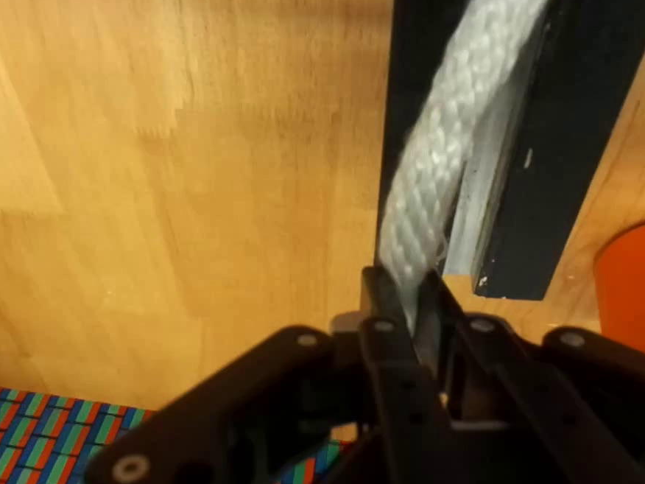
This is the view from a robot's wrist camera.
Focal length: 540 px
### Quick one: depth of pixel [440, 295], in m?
0.149

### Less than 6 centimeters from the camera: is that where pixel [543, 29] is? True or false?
False.

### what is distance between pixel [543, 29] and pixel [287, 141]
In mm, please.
129

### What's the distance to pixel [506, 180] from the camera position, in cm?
18.2

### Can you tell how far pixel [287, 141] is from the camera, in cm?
25.2

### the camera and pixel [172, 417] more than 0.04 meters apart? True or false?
True.

